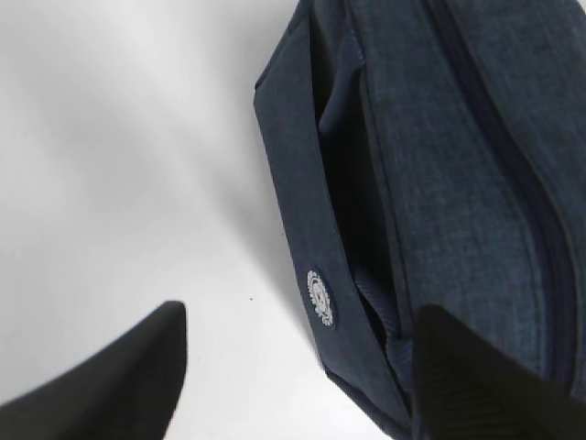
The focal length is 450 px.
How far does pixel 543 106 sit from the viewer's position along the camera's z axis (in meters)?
0.143

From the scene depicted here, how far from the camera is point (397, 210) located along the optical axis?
127 mm

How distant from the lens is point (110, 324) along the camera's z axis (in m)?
0.306

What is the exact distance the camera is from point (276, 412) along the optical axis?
1.021ft

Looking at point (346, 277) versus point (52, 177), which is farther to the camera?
point (52, 177)

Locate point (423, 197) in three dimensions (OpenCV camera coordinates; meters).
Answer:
(0.037, -0.002, 0.127)

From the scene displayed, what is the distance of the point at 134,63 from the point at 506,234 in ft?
0.929

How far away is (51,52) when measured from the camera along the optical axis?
319mm

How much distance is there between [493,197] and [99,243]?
263mm

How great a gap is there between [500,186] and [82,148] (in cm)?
27.7

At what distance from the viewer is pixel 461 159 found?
0.133m

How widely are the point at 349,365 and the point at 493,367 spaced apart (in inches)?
5.04

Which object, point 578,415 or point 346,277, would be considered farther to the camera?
point 346,277

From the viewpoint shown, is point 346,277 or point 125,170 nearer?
point 346,277

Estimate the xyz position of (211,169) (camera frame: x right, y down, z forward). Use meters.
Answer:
(-0.058, -0.026, 0.322)

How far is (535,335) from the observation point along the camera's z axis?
5.16 inches

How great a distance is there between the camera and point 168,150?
0.320 meters
